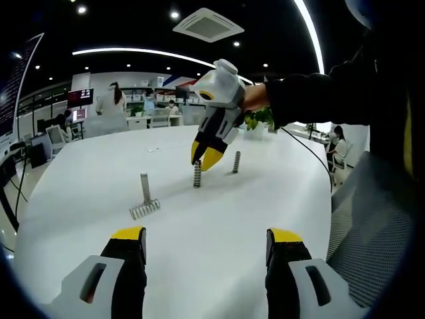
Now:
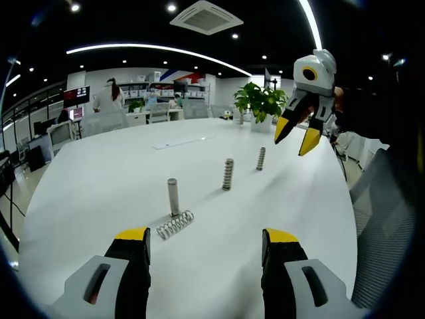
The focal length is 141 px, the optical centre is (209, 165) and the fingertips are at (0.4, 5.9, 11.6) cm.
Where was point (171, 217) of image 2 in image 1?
[143, 203]
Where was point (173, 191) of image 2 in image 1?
[144, 182]
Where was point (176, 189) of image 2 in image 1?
[147, 181]
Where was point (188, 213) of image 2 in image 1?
[156, 202]
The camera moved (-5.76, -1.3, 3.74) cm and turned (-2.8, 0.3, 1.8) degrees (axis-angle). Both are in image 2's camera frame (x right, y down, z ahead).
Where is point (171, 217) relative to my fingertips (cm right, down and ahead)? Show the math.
In image 1: (143, 203)
Lens distortion: too large to triangulate
Depth by eye ≈ 18.3 cm
Right of the camera ≈ -5.3 cm
Down from the camera ≈ 7.4 cm
Offset = (right, down, depth) − fingertips = (-5.3, 7.4, 18.3) − (0.4, 5.9, 11.6) = (-5.7, 1.5, 6.7) cm
Would the fingertips close on that exact spot? no
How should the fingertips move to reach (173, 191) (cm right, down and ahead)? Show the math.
In image 1: (144, 182)
Lens distortion: too large to triangulate
Depth by eye ≈ 16.5 cm
Right of the camera = (x − centre x) × depth / focal length = (173 − 209) × 16.5 / 141 = -4.2 cm
Down from the camera = (y − centre y) × depth / focal length = (191 − 165) × 16.5 / 141 = 3.0 cm
Offset = (right, down, depth) − fingertips = (-4.2, 3.0, 16.5) − (0.4, 5.9, 11.6) = (-4.6, -2.9, 4.9) cm
Would the fingertips close on that exact spot? no
